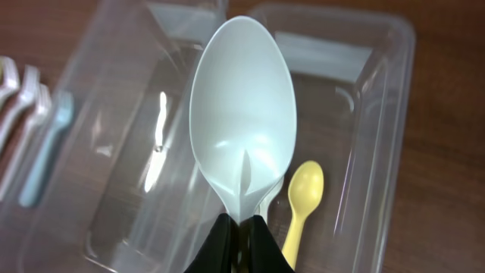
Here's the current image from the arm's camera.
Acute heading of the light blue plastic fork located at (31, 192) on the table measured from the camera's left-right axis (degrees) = 79
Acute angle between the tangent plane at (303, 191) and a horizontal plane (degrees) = 5
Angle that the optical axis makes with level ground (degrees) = 72
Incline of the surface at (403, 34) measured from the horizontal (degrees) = 0
